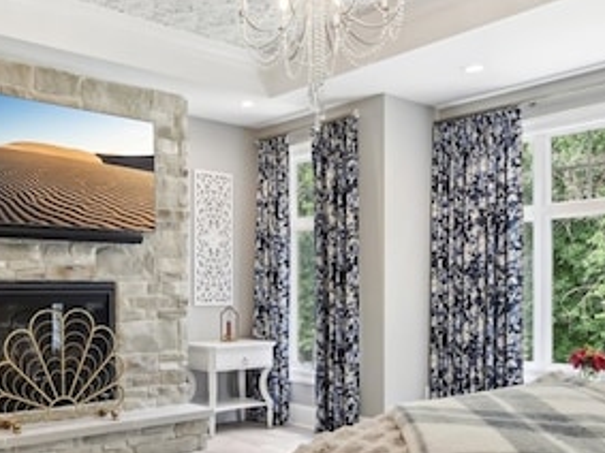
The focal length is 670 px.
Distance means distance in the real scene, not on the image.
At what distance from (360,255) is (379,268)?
0.69 feet

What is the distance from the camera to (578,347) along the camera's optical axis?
4.75 m

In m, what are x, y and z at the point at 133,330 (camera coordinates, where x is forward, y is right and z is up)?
(4.49, -1.17, -0.72)

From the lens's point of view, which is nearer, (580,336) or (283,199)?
(580,336)

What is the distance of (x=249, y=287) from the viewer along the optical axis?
231 inches

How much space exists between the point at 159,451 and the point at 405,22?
10.0 feet

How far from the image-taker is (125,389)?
14.4 ft

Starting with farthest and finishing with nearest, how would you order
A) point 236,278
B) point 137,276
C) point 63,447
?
point 236,278 → point 137,276 → point 63,447

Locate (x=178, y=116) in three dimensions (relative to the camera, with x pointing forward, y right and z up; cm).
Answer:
(490, -91, 79)

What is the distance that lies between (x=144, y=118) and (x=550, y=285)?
3.04 meters

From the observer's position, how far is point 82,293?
14.0ft

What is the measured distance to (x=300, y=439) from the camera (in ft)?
16.1

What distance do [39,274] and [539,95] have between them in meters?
3.48

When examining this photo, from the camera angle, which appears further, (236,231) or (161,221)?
(236,231)

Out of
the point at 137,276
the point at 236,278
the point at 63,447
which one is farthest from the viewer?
the point at 236,278

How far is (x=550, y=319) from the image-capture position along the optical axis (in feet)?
16.0

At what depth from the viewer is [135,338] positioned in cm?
449

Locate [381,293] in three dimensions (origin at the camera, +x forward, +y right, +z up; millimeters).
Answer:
(4857, 540, -491)

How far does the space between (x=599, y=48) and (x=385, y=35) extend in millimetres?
1184

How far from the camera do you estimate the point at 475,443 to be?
1280mm

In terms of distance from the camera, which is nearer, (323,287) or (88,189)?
(88,189)

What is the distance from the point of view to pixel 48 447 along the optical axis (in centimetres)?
367

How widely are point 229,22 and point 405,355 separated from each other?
2593 mm
